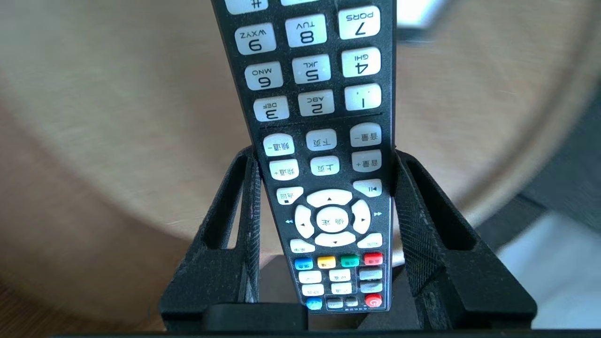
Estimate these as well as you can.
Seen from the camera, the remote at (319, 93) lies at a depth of 9.5 cm.
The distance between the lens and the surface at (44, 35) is 17.9 cm.
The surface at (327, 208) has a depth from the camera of 11.3 cm.
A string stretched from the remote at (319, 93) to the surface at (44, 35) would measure 19.0 cm.
